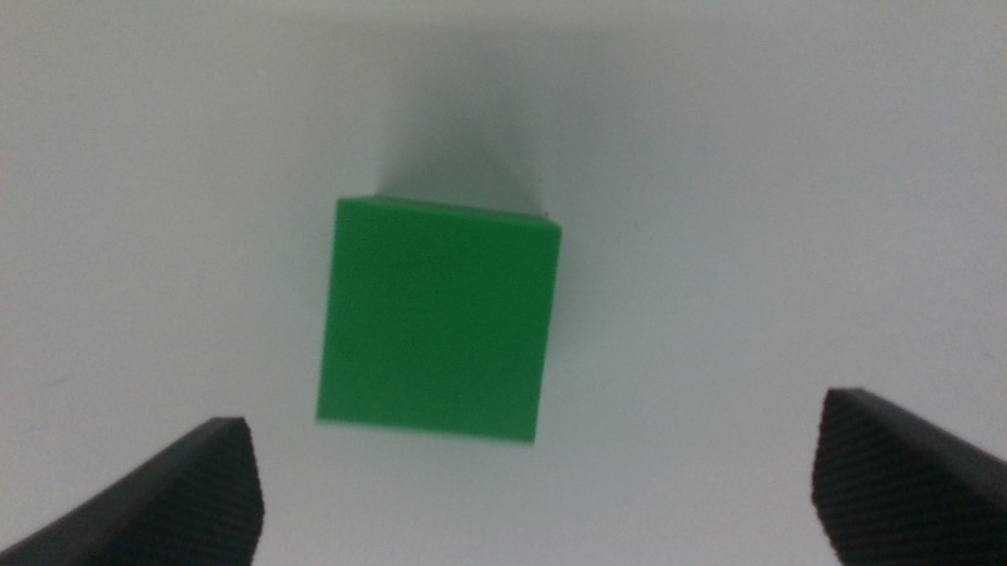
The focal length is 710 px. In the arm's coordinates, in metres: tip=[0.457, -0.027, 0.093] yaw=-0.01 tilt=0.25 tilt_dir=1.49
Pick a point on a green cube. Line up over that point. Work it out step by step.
Green cube: at (438, 319)
Where the gripper would land: (523, 388)
Error right in the image: about -0.018 m
Error up in the image: about 0.017 m
Image right, in the arm's axes = (cos(yaw), sin(yaw)) = (cos(-0.01), sin(-0.01)) = (1.000, -0.010)
Image up, in the arm's axes = (-sin(yaw), cos(yaw)) = (0.010, 1.000)
Move = error right * image right + error up * image up = -0.018 * (1.000, -0.010) + 0.017 * (0.010, 1.000) = (-0.018, 0.017) m
Goal = tip + move = (0.457, -0.027) + (-0.018, 0.017) = (0.439, -0.010) m
Distance to move = sqrt((-0.018)^2 + 0.017^2) = 0.025 m
Already lined up (within 0.02 m)? 0.025 >= 0.02, so no
